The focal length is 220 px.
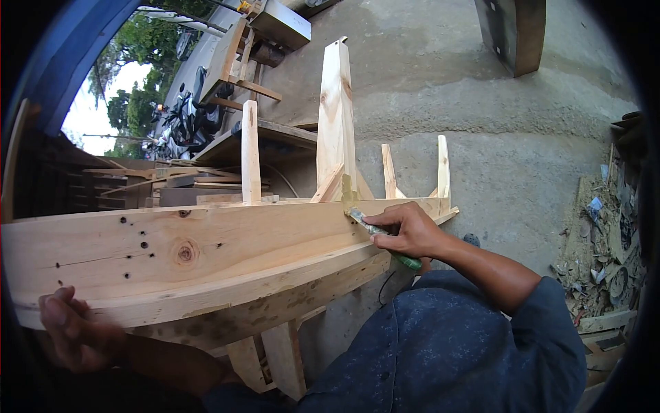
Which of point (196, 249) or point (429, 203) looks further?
point (429, 203)

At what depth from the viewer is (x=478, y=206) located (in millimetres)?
1028

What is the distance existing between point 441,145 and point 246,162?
1016 millimetres

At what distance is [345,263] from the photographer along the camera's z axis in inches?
13.04

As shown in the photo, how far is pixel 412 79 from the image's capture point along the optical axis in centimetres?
122.6

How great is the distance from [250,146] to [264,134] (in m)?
0.55

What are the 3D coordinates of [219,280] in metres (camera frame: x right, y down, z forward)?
(-0.121, 0.078, 0.204)

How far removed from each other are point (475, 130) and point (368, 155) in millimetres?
761

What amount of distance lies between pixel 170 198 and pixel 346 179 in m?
1.86

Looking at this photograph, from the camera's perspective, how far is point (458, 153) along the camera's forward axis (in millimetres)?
1080

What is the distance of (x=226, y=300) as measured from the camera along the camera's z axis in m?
0.19

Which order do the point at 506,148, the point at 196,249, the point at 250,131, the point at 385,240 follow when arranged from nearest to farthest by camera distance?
1. the point at 196,249
2. the point at 385,240
3. the point at 250,131
4. the point at 506,148

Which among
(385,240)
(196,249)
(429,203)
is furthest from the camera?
(429,203)

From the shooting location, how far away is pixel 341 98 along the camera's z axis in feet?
1.20

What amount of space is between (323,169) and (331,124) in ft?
0.29

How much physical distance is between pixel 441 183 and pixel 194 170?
2046 millimetres

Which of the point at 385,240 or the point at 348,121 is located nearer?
the point at 385,240

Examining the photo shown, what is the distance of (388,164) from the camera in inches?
52.13

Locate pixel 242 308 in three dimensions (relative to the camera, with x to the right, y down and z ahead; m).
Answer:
(-0.289, 0.324, 0.613)

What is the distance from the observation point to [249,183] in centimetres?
61.8

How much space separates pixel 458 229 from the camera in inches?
44.08

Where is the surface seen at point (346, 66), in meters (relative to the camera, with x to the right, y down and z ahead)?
(0.035, -0.302, 0.378)
